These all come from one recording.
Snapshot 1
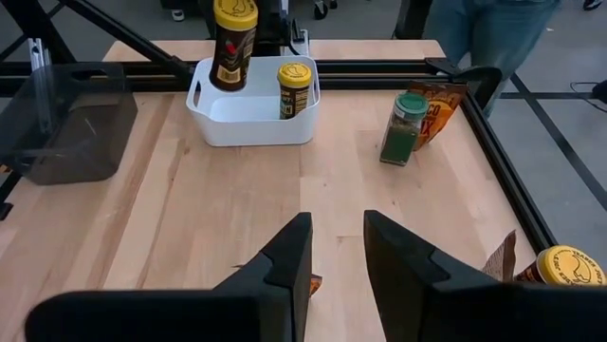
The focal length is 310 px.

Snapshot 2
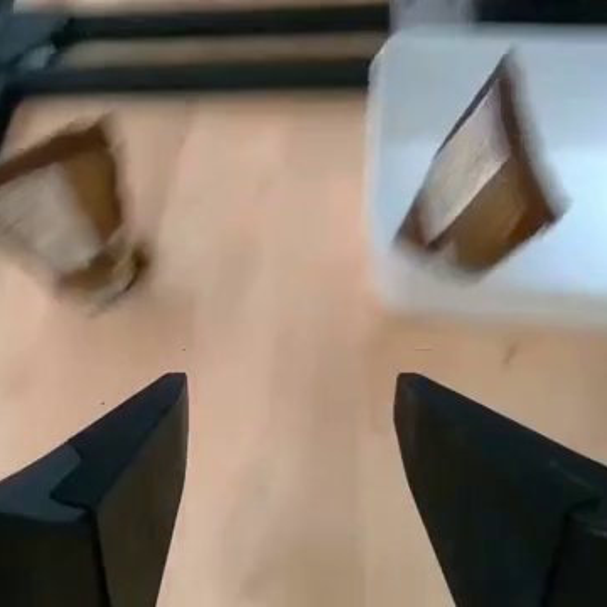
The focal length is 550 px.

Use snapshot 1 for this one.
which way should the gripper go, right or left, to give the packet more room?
Left.
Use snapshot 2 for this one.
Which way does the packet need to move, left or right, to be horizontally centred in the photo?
Right.
